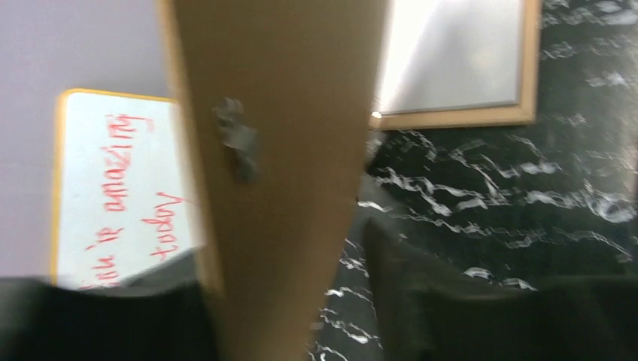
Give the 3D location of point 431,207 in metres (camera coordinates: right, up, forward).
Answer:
(0.157, -0.031, 0.431)

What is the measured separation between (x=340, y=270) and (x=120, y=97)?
18.16 inches

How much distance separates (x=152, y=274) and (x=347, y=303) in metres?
0.448

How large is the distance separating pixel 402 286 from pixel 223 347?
55 mm

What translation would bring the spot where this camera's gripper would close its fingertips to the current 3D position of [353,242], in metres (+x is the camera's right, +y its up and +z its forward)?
(0.063, -0.071, 0.341)

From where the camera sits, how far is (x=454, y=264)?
1.351 ft

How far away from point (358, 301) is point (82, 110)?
0.531 meters

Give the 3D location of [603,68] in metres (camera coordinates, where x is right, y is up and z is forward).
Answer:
(0.307, 0.122, 0.340)

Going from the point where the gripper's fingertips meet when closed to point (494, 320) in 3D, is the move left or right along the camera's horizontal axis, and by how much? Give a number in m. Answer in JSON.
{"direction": "right", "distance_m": 0.029}

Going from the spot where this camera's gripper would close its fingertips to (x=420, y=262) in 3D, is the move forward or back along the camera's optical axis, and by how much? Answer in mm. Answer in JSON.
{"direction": "back", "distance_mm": 58}

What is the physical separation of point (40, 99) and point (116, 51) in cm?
15.0

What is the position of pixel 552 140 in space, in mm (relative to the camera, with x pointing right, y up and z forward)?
(269, 49, 361)

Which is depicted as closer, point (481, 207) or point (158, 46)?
point (481, 207)

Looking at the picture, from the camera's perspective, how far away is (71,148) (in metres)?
0.515

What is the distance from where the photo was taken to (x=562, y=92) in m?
0.358

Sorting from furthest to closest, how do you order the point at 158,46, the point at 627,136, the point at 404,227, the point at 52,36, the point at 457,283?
1. the point at 158,46
2. the point at 52,36
3. the point at 404,227
4. the point at 627,136
5. the point at 457,283

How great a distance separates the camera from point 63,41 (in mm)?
515

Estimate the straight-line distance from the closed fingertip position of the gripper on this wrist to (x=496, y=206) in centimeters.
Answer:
32.8

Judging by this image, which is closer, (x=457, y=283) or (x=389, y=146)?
(x=457, y=283)

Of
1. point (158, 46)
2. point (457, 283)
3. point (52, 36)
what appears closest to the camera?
point (457, 283)

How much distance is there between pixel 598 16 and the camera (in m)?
0.345

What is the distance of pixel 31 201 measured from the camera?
1.630 feet

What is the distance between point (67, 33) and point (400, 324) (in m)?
0.663

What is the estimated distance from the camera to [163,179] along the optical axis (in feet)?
1.856

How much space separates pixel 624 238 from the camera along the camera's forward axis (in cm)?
32.5

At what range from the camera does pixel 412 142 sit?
44.9 cm

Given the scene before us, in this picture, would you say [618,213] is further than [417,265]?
Yes
